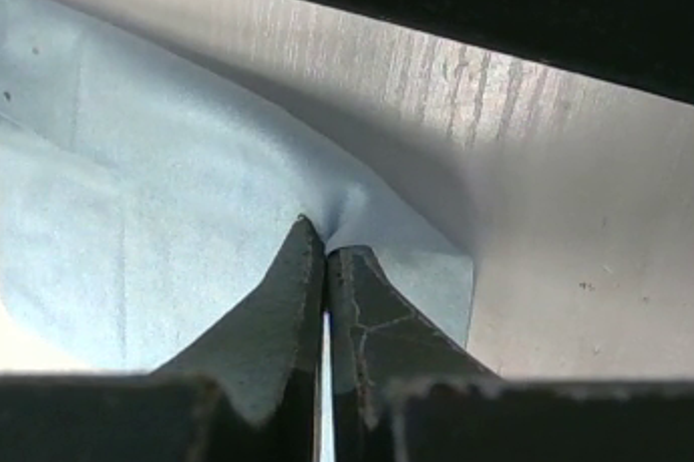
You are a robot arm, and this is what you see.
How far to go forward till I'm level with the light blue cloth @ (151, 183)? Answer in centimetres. 2.6 centimetres
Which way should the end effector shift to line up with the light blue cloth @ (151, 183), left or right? left
